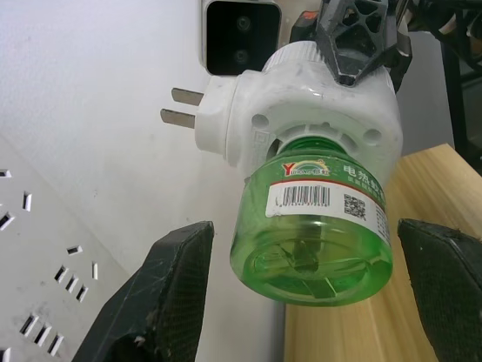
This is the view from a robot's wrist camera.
The z-distance from the camera to the green liquid bottle is 0.09 meters.
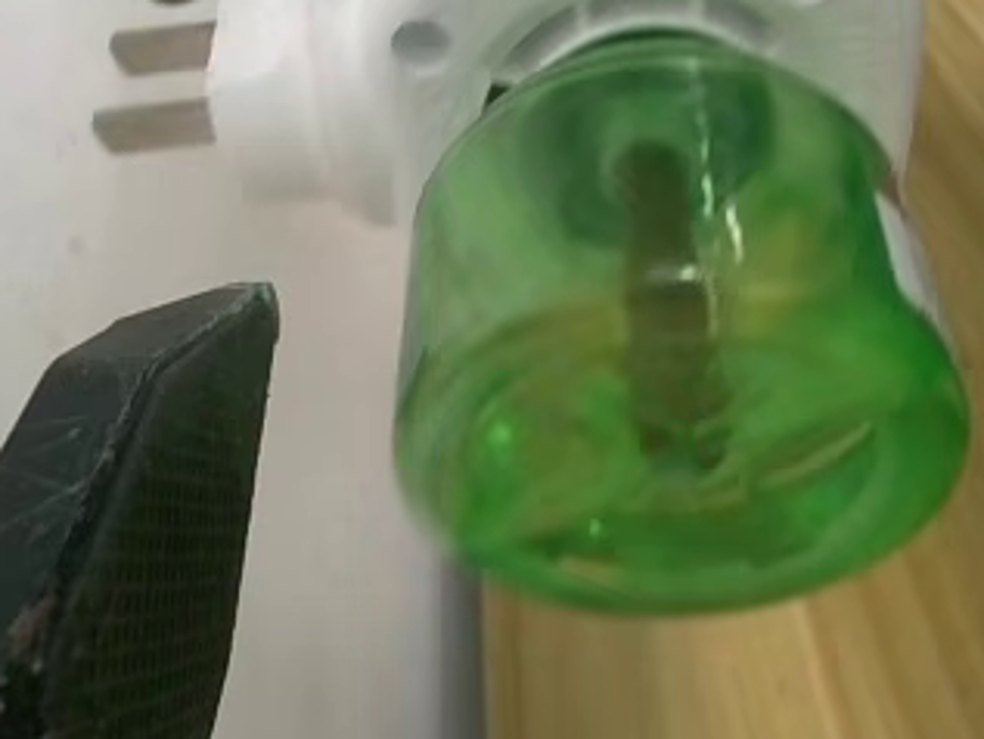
The z-distance from the camera to the green bottle is 0.09 meters.
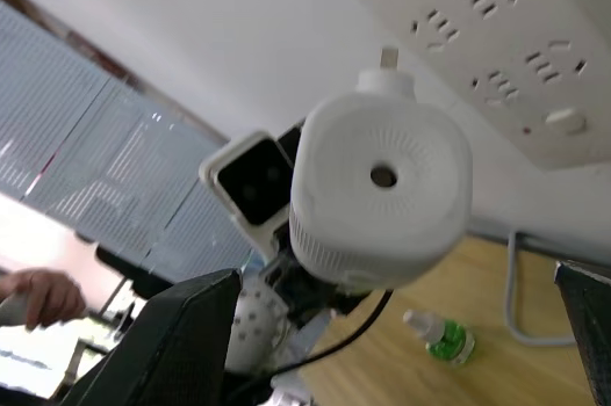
The z-distance from the camera to the white cap located at (429, 325) is 0.45 meters.
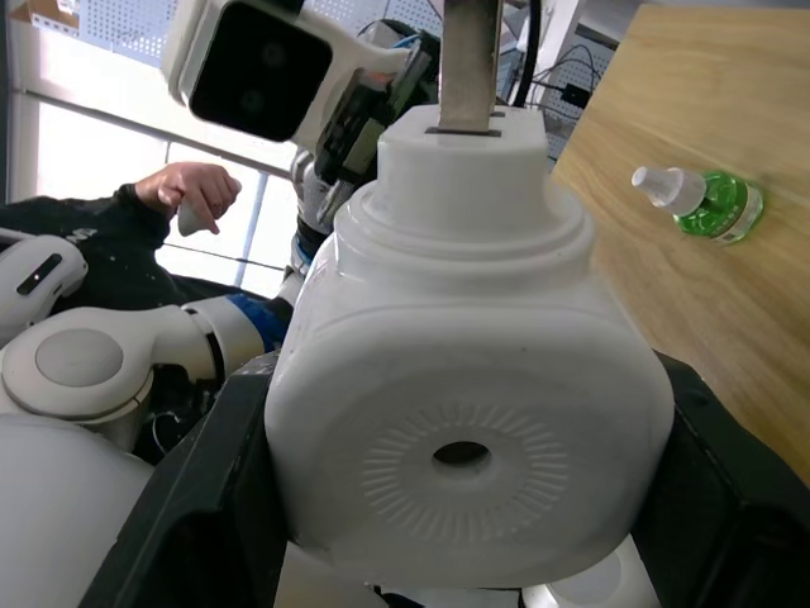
The z-distance from the camera to the bottle located at (715, 205) is 0.32 meters.
